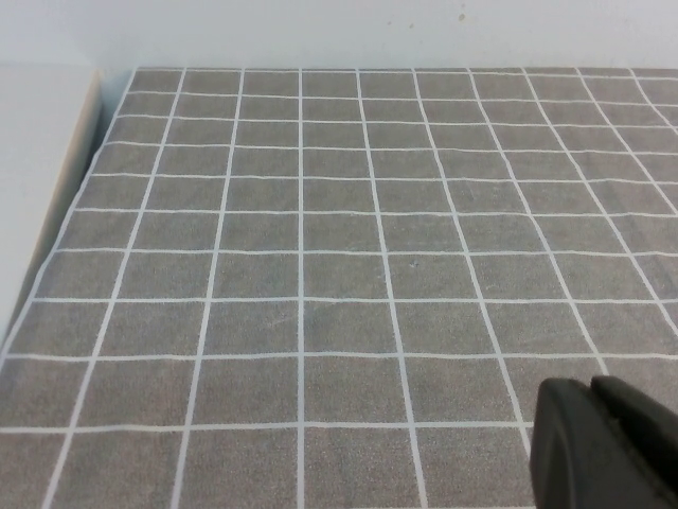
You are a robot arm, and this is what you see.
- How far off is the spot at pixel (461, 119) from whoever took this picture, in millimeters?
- The spot at pixel (461, 119) sits about 508 millimeters away.
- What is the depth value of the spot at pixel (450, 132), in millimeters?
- Roughly 491 millimeters.
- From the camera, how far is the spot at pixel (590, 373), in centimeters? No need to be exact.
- 31 centimeters.
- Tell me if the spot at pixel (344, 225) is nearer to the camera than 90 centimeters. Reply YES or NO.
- YES
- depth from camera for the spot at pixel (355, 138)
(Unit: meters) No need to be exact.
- 0.48 meters or so.
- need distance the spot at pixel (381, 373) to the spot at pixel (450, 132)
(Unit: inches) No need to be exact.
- roughly 10 inches
